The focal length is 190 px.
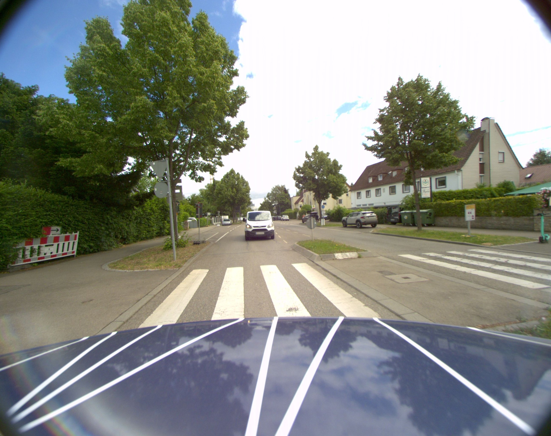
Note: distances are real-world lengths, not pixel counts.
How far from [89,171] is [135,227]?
683 cm

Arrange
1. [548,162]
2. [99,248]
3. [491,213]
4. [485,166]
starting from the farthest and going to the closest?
[548,162] → [485,166] → [491,213] → [99,248]

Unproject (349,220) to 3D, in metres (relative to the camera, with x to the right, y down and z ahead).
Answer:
(7.55, 0.02, 20.12)

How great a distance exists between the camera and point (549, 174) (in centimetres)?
3380

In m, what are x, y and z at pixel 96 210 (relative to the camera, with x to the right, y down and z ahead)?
(-8.61, -0.44, 9.27)

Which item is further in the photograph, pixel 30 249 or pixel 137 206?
pixel 137 206

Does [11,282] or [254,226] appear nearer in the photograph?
[11,282]

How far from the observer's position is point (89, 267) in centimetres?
700

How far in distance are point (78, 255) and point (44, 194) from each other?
272 centimetres

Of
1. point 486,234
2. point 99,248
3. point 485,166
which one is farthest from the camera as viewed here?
point 485,166

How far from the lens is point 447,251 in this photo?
25.3ft

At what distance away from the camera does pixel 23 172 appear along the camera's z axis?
731 cm

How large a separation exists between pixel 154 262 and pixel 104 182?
5.25 meters

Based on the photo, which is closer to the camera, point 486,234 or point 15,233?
point 15,233

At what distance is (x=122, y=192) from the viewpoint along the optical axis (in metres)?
10.1

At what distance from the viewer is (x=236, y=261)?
24.2 feet

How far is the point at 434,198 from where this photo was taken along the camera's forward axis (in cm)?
1723

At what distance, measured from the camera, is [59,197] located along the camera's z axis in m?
8.43

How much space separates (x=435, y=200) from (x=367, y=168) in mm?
27131

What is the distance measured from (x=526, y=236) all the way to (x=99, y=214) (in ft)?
69.4

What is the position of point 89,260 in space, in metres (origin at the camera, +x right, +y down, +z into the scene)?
(-7.96, 1.68, 8.22)

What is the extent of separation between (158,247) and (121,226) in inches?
88.3

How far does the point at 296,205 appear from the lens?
251ft
